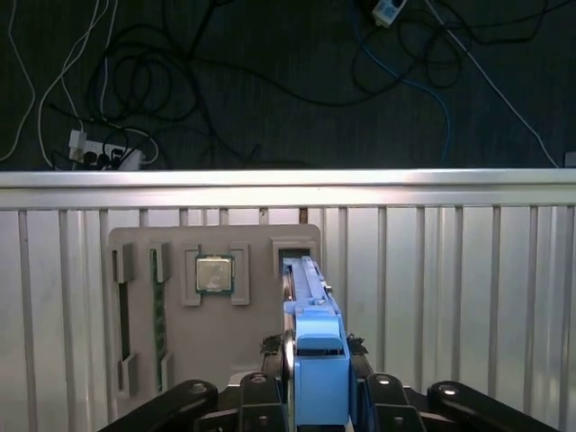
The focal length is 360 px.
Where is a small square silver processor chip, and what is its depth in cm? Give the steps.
Position in the image: (214, 278)
Endpoints: (196, 274), (232, 274)
Size in the image = 232 − 196 = 36 px
Real size ≈ 3.4 cm
Depth = focal length × real size ÷ size in the image = 360 × 3.4 ÷ 36 = 34.0 cm
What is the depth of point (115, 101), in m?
1.137
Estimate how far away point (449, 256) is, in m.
0.363
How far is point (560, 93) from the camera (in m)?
1.169
